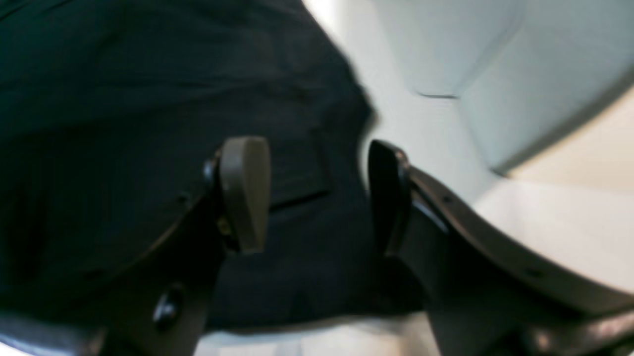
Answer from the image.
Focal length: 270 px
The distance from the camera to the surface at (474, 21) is 10.5 inches.
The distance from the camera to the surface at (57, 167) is 7.4 inches.
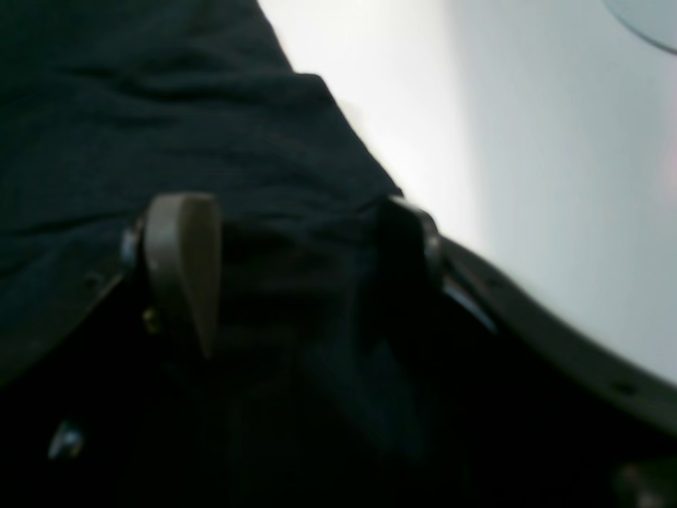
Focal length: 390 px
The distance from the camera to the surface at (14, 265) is 4.1 inches.
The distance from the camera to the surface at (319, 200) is 4.7 inches.
